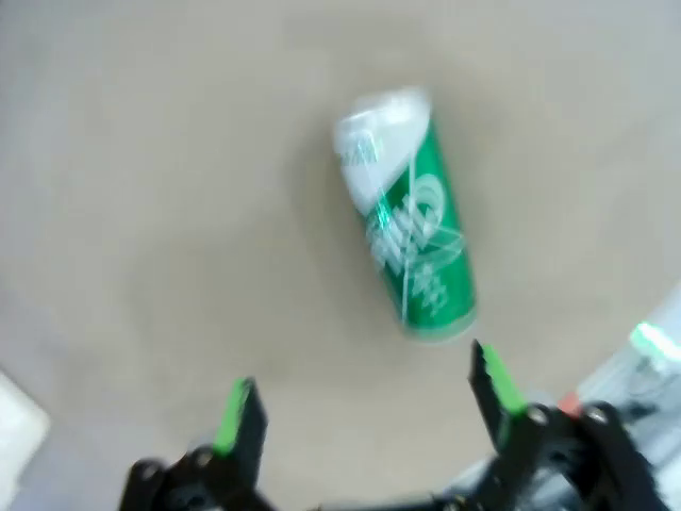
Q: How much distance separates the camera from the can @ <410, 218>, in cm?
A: Approx. 19.4 centimetres.
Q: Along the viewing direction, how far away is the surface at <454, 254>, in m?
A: Approx. 0.206 metres.
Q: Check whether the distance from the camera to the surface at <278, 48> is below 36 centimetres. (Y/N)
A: Y.
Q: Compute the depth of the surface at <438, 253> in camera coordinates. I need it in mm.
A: Approx. 202 millimetres.
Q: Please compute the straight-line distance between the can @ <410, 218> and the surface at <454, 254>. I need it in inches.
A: Approx. 1.4 inches.
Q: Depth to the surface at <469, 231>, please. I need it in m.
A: Approx. 0.249 metres.
